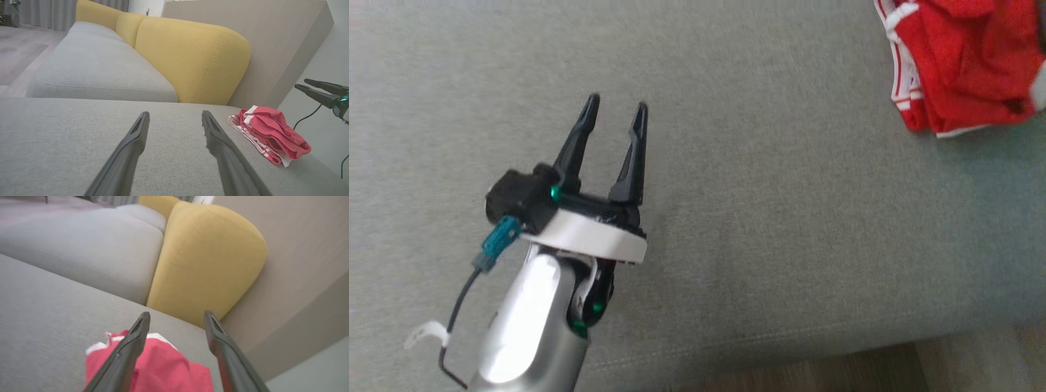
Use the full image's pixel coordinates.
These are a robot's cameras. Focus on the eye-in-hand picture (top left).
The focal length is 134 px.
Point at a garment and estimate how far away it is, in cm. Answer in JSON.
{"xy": [272, 130], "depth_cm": 31.4}
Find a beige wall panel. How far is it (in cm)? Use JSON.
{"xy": [272, 40], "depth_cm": 63.6}
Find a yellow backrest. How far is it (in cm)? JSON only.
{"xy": [191, 60], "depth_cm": 65.4}
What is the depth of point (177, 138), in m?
0.274
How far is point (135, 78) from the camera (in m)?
0.569
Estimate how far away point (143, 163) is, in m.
0.200
